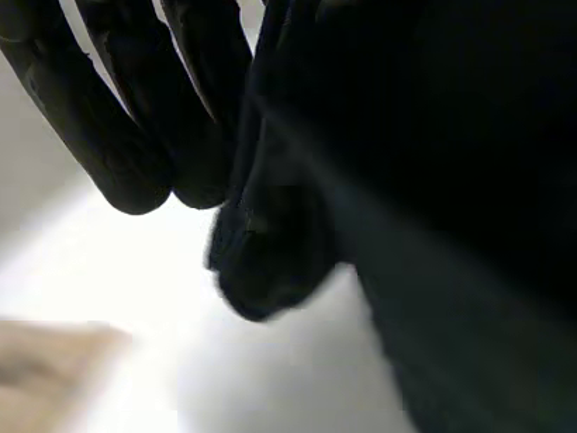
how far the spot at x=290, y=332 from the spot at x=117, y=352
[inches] approximately 3.8 inches
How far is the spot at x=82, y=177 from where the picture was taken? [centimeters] approximately 56.3 centimeters
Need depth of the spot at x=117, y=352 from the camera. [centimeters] approximately 27.8 centimeters
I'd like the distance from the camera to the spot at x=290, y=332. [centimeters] approximately 24.0 centimeters
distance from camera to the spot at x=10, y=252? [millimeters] approximately 496 millimeters
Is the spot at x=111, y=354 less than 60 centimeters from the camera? yes
